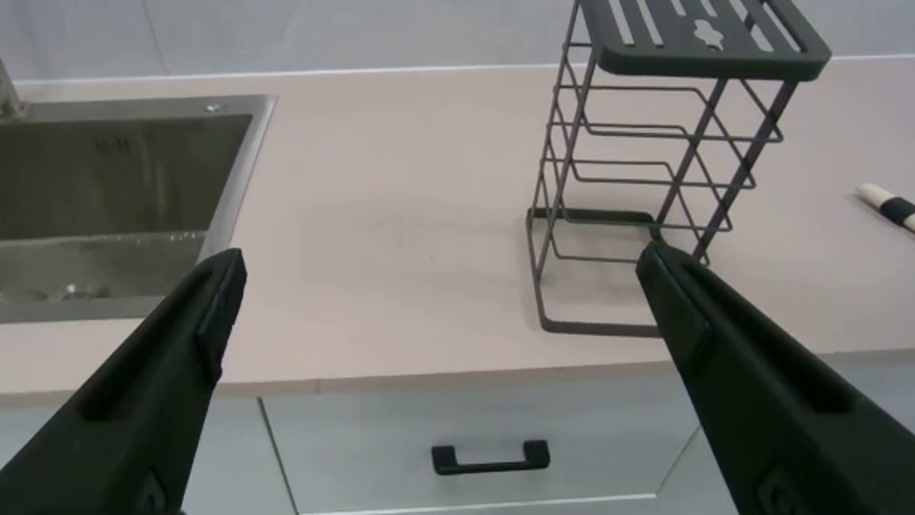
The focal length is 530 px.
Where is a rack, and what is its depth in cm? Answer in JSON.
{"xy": [738, 45], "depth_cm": 28.1}
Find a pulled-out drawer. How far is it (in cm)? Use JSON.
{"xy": [357, 440], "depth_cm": 44.9}
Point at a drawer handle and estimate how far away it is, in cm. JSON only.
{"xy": [535, 461], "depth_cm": 47.1}
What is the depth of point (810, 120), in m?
0.685
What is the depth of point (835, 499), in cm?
6.9
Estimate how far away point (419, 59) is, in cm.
83.3
